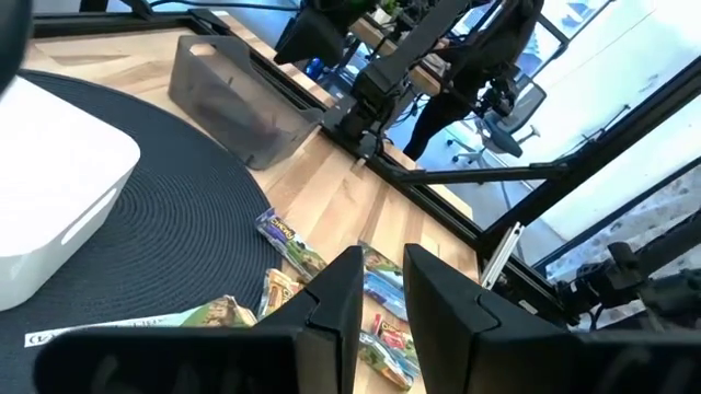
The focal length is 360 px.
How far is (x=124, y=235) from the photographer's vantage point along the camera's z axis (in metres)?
0.322

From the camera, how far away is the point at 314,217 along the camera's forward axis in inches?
20.09

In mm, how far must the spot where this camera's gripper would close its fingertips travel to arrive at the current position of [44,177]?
251

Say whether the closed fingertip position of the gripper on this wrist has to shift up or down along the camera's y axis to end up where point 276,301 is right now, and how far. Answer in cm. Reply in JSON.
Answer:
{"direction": "down", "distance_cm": 8.1}

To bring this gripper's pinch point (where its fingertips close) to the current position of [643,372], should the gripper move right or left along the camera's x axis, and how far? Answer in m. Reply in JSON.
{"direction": "right", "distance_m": 0.020}

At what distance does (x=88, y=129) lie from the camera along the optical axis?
27.7 cm

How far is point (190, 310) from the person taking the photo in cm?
31.2

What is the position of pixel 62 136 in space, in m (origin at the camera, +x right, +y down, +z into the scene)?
(-0.220, -0.049, 0.267)

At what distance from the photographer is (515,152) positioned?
3.515 meters

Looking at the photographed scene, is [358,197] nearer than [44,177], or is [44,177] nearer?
[44,177]

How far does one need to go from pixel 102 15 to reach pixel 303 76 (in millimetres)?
413

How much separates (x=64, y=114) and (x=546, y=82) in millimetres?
4202

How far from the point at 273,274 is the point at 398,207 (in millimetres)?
362

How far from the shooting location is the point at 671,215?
2.309 metres

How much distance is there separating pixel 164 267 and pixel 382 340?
0.241 meters

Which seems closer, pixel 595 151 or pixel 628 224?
pixel 595 151

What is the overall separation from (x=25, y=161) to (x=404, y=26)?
189.3 centimetres

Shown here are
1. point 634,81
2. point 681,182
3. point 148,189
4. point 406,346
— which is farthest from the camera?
point 634,81

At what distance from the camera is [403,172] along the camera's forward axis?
0.736 metres

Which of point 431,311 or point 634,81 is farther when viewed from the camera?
point 634,81

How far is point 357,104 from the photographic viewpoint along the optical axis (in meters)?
0.671

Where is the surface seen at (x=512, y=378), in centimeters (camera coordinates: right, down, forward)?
(2.1, 2.4, 4.7)

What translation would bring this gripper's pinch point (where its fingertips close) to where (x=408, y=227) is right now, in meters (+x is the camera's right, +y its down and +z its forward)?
(0.092, 0.030, 0.548)

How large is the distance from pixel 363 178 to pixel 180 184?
351 millimetres

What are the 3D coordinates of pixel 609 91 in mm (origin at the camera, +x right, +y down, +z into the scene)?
(2547, -1084, 3481)

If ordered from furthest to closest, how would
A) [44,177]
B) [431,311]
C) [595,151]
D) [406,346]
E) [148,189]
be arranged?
[595,151] > [406,346] > [148,189] > [44,177] > [431,311]

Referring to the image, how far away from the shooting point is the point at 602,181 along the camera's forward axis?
357.3cm
